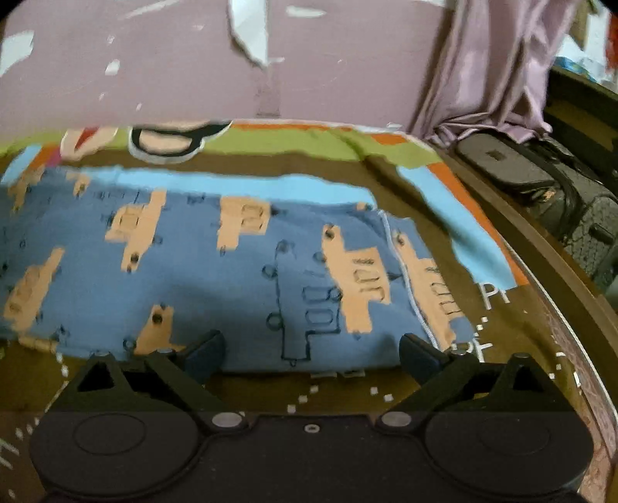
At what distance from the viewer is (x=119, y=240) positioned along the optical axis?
0.187m

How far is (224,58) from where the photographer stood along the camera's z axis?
38.0 cm

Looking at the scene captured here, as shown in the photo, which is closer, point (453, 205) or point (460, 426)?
point (460, 426)

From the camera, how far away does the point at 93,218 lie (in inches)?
7.79

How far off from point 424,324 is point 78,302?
231 millimetres

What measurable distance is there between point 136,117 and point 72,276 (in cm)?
39.1

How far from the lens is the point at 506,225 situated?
337mm

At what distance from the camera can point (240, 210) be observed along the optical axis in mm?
236

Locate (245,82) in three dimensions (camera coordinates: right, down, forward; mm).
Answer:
(-116, -316, 421)

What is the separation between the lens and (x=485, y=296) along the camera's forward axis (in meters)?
0.209

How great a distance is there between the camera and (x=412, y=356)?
110 mm

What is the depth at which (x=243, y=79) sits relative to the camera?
41.6 centimetres

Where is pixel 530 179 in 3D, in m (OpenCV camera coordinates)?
(0.334, -0.132, 0.338)

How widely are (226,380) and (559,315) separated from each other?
0.352 metres

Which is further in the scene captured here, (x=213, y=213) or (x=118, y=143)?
(x=118, y=143)

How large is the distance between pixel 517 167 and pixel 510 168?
0.046 ft

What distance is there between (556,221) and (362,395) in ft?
1.345

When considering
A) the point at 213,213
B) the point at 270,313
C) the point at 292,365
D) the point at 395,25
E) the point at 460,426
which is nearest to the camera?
the point at 460,426

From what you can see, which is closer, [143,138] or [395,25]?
[143,138]

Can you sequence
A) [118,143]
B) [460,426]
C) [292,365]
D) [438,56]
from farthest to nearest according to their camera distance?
[438,56] > [118,143] > [292,365] > [460,426]

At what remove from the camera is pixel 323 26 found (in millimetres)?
376

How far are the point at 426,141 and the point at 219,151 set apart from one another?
1.388ft

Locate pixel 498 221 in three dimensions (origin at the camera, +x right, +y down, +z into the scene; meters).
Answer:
(0.266, -0.064, 0.351)
